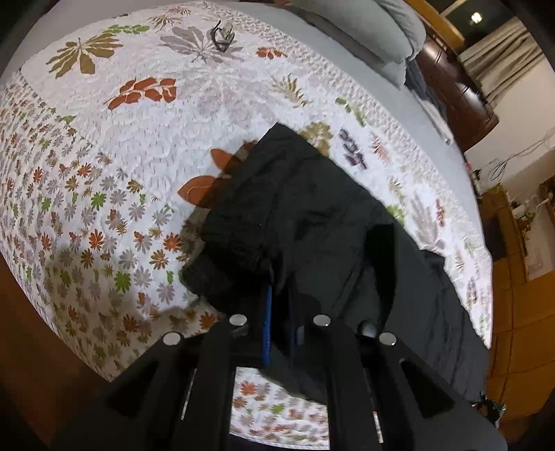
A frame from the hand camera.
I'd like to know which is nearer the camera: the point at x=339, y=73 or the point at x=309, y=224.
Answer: point at x=309, y=224
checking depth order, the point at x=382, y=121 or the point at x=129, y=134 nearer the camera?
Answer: point at x=129, y=134
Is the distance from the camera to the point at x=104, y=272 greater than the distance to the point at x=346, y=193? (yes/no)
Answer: no
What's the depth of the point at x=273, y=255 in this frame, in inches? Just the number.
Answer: 5.1
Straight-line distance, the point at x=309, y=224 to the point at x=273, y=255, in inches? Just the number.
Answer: 1.7
